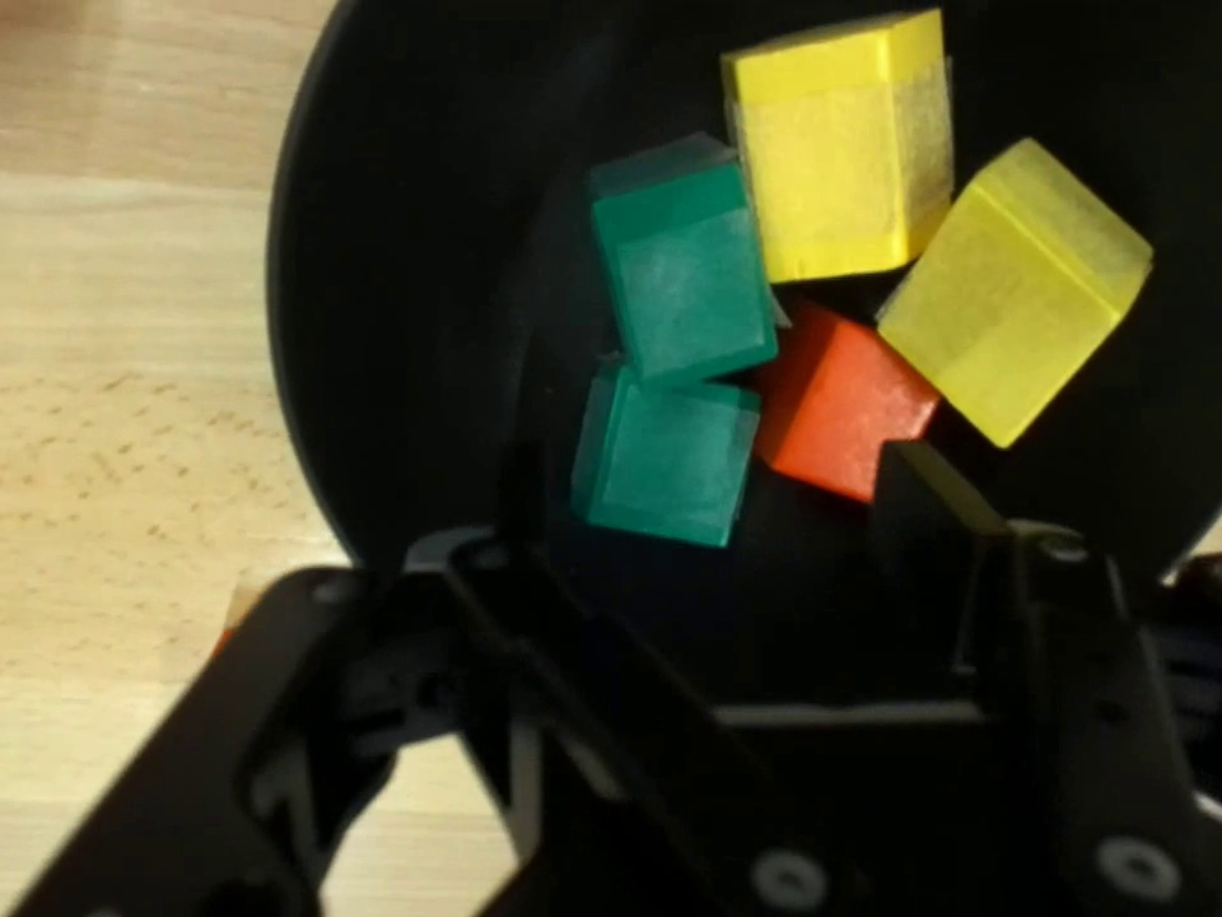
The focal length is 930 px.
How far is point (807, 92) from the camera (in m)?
0.167
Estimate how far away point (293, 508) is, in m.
0.229
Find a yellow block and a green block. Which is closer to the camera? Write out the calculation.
Yellow block: at (1013, 297), depth ≈ 17.1 cm
Green block: at (663, 454), depth ≈ 19.1 cm
Depths: 17.1 < 19.1
Closer: yellow block
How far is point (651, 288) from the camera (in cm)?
17.1
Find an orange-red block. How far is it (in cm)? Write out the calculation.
Location: (850, 403)
Opposite edges: (798, 479), (879, 337)
Size in the image = √((879 - 798)² + (479 - 337)²) = 163 px
Actual size ≈ 3.3 cm
Depth = focal length × actual size / size in the image = 930 × 3.3 / 163 = 18.8 cm
